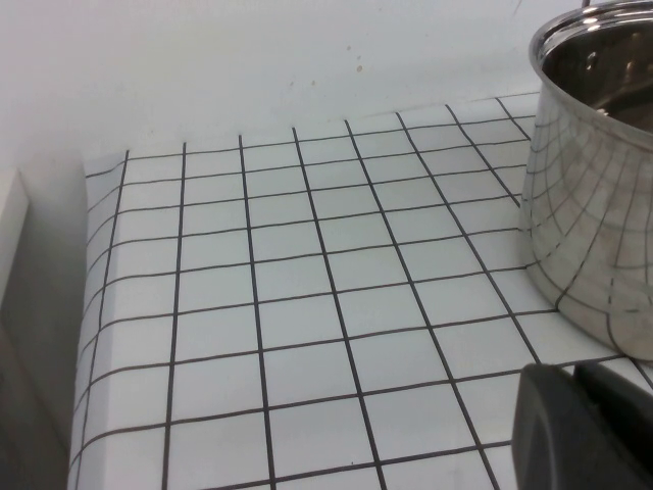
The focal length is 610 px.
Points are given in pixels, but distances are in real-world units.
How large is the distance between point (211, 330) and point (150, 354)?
3.7 cm

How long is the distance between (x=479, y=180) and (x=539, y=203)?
0.125 metres

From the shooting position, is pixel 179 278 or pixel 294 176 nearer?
pixel 179 278

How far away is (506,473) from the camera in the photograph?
0.283m

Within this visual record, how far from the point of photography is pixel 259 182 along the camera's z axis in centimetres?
49.4

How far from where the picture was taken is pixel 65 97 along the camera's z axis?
50.5 centimetres

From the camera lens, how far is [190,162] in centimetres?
52.2

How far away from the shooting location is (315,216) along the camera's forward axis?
45.2 centimetres

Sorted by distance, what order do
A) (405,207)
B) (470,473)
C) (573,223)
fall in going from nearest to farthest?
(470,473) < (573,223) < (405,207)

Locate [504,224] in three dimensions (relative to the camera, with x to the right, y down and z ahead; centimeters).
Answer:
(12.5, -1.6, 43.3)

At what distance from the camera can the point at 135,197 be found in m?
0.482

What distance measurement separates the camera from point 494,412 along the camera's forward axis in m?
0.309

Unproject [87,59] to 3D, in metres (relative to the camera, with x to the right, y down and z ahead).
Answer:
(-0.192, -0.150, 0.491)

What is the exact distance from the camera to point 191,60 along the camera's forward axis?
51.0 cm

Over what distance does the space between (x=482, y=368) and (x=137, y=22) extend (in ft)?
1.207

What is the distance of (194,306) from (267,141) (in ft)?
0.702

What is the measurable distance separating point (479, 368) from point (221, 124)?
1.082 ft

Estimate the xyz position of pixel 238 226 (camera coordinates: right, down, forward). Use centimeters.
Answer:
(-6.6, -1.6, 44.7)

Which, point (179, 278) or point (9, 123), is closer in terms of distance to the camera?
point (179, 278)

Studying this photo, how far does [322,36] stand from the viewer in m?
0.523

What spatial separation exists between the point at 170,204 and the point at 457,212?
21.8 centimetres

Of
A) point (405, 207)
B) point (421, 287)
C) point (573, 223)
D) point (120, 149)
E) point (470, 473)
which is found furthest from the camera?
point (120, 149)

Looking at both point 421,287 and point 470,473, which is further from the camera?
point 421,287
